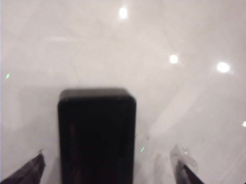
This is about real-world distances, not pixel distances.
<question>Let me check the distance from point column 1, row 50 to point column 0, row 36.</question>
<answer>Approximately 1.2 centimeters.</answer>
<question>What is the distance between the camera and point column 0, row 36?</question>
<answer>Looks like 14.4 centimeters.</answer>
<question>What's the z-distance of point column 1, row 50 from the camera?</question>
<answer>Somewhere near 14.7 centimeters.</answer>
